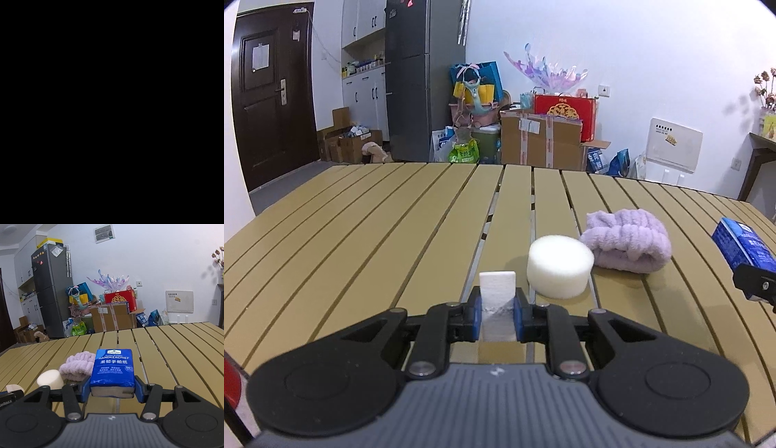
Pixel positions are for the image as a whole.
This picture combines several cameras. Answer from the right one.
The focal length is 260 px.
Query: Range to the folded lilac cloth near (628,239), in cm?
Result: 22.1 cm
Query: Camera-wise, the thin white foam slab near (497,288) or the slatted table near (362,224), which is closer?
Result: the thin white foam slab
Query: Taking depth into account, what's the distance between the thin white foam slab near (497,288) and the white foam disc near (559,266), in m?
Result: 0.093 m
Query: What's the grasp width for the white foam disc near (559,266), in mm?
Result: 58 mm
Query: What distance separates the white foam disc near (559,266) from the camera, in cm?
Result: 21.0 cm
